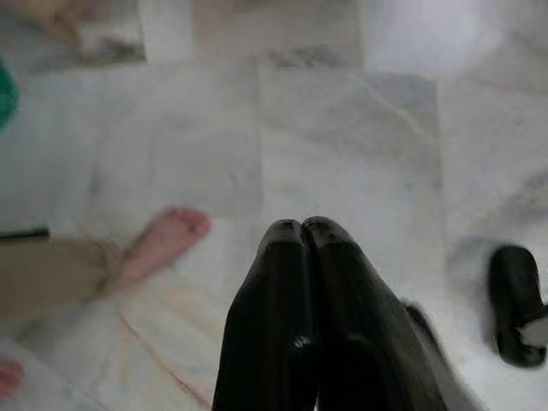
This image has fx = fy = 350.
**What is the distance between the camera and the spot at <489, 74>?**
approximately 610 mm

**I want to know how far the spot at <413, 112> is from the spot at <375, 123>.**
approximately 70 mm

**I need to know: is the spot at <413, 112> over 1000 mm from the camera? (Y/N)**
N

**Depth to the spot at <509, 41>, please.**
approximately 609 mm

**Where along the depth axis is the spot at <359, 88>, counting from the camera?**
approximately 643 mm

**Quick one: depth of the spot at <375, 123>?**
approximately 634 mm

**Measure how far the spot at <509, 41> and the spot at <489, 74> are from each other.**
approximately 67 mm

